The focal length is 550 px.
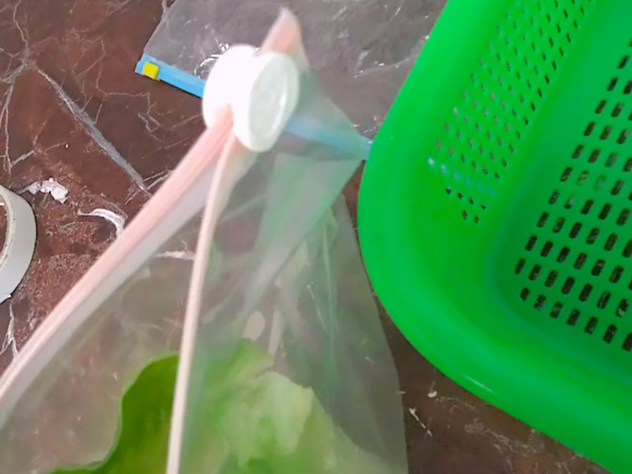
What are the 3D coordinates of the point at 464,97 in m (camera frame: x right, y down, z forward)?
(0.055, -0.053, 0.245)

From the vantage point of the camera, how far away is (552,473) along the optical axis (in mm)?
274

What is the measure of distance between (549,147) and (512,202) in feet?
0.103

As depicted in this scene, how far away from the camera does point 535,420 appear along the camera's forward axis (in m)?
0.192

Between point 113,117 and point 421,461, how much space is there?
29.8 centimetres

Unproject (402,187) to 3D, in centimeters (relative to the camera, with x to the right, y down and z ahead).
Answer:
(2.9, -1.8, 22.6)

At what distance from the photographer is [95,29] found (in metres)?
0.445

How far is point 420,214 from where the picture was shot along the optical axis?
23.3 cm

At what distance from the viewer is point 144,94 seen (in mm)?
405

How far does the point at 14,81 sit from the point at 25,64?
19 millimetres

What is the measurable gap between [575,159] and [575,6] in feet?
0.219

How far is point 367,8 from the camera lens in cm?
36.6

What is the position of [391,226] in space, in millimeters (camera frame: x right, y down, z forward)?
(25, -4, 221)

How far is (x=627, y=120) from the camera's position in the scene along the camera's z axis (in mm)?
308

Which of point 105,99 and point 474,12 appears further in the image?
point 105,99

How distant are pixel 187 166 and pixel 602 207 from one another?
0.249 meters

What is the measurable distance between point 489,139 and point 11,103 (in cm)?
39.6

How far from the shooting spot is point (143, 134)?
0.393 meters

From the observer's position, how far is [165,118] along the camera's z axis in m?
0.391
